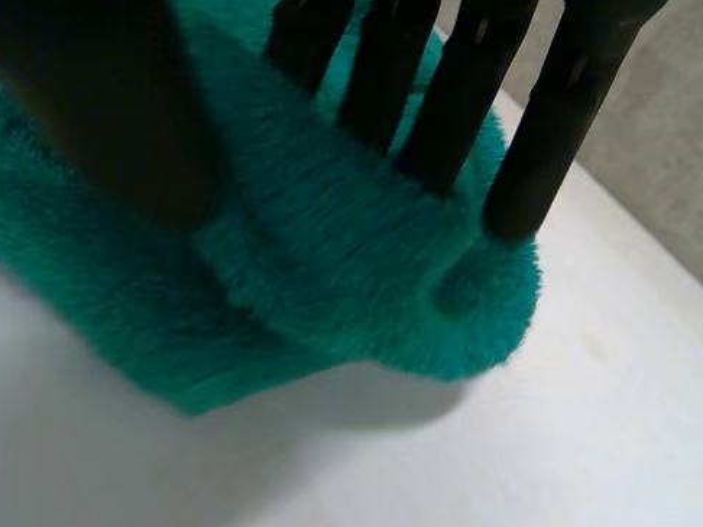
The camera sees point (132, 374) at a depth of 123mm.
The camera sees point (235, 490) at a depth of 122mm.
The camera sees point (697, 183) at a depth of 550mm.
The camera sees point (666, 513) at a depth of 218mm.
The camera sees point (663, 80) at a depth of 556mm.
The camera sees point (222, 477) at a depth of 122mm.
